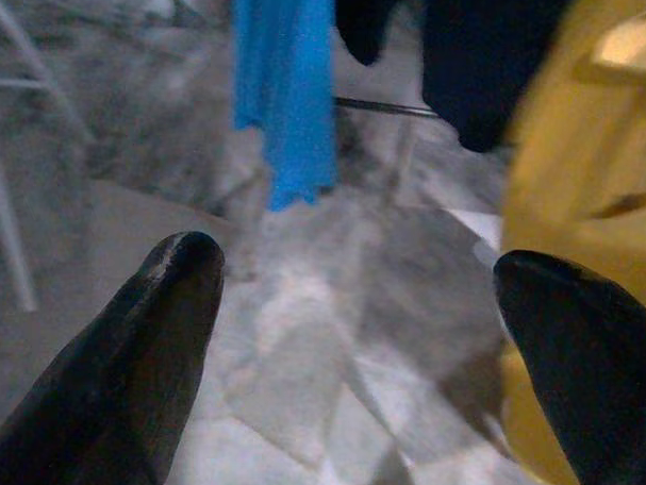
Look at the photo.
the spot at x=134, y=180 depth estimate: 0.92 m.
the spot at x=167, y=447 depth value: 0.08 m.
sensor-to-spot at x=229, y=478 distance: 0.66 m.
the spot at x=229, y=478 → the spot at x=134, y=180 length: 0.60 m.
